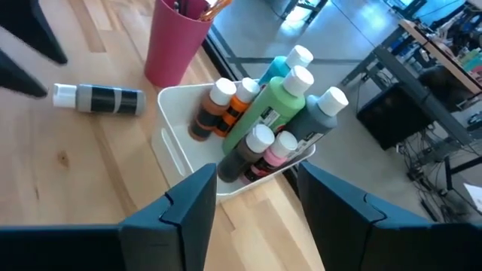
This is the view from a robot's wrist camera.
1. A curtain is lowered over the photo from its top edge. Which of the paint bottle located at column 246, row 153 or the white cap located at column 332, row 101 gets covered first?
the white cap
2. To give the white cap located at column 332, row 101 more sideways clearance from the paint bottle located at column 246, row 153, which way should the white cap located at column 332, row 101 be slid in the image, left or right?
right
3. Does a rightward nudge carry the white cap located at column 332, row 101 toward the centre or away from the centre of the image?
away from the centre
